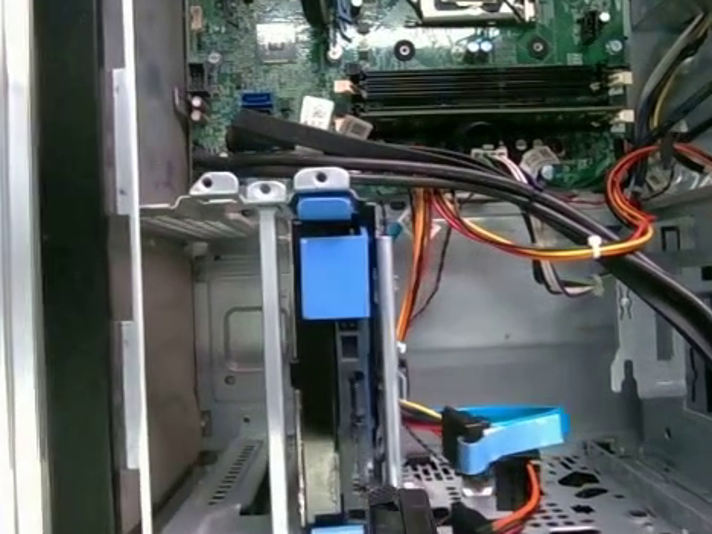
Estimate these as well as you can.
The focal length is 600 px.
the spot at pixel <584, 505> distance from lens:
26.4 cm
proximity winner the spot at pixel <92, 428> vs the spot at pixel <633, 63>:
the spot at pixel <92, 428>
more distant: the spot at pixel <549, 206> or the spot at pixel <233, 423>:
the spot at pixel <233, 423>
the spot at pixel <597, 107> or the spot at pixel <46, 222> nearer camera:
the spot at pixel <46, 222>
